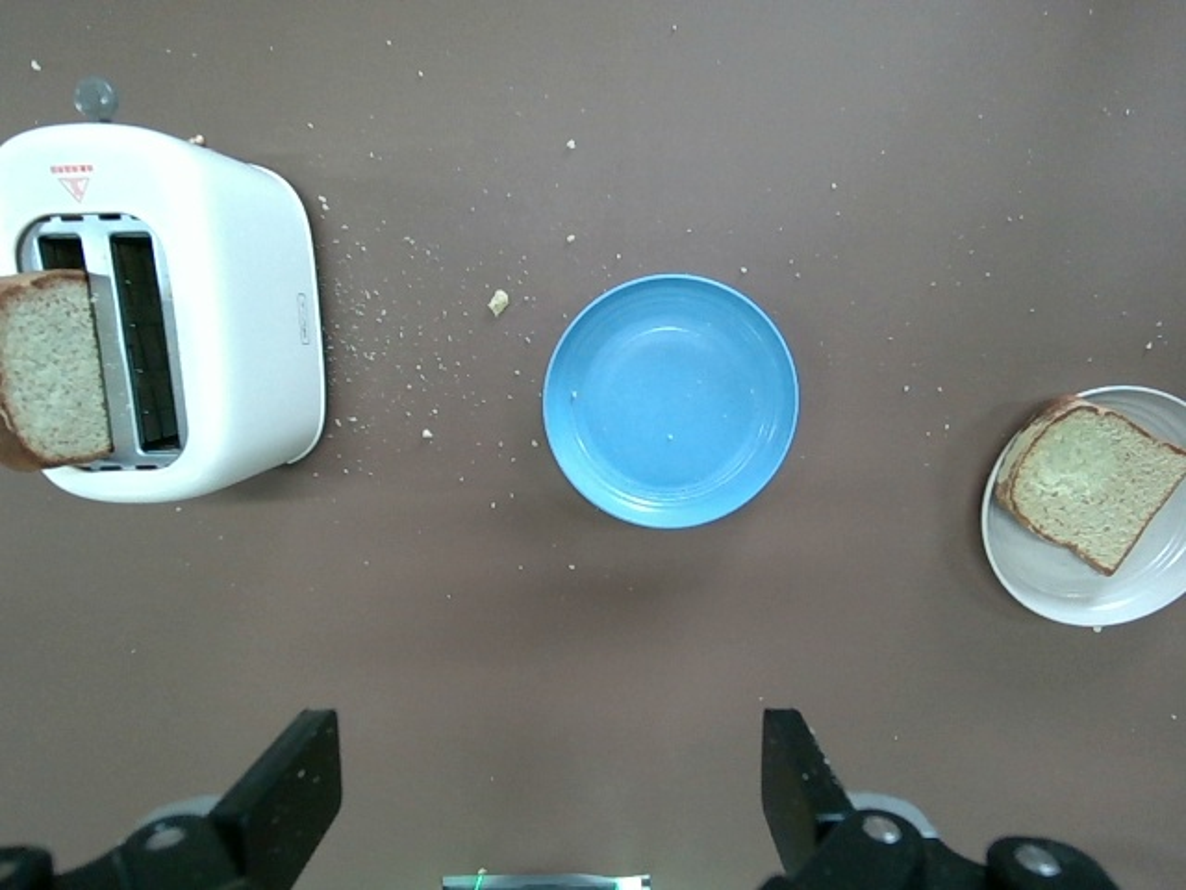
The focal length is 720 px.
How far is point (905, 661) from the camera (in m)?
0.618
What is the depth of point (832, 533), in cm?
59.8
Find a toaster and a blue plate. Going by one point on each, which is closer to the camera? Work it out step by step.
Toaster: at (191, 240), depth ≈ 41.2 cm
Blue plate: at (673, 384), depth ≈ 57.2 cm
Depths: 41.2 < 57.2
Closer to the camera: toaster
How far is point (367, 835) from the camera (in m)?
0.663
